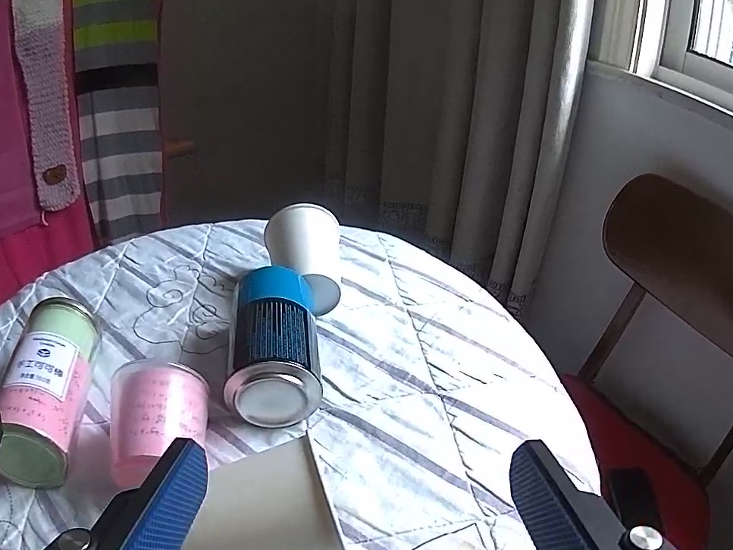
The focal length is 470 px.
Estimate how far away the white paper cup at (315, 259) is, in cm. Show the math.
Physical span ≈ 6.2 cm
Opposite edges: (271, 260), (340, 259)
Span in pixels = √((340 - 271)² + (260 - 259)²) = 69 px
Distance = focal length · physical span / span in pixels = 470 · 6.2 / 69 = 42.2 cm
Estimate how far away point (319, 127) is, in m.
1.41
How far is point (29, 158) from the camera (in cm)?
85.9
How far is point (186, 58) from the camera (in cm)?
120.6
